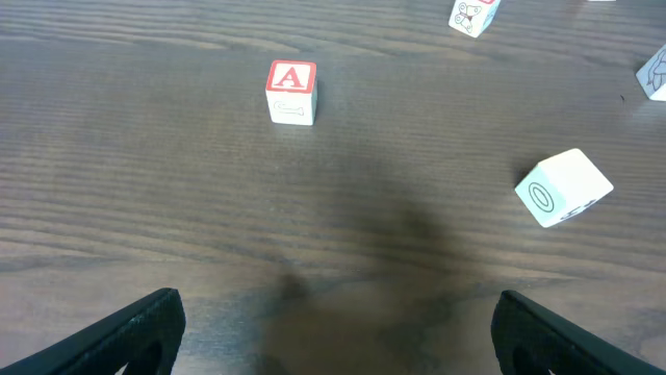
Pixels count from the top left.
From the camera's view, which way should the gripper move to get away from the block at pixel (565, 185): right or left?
left
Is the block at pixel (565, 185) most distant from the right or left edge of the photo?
left
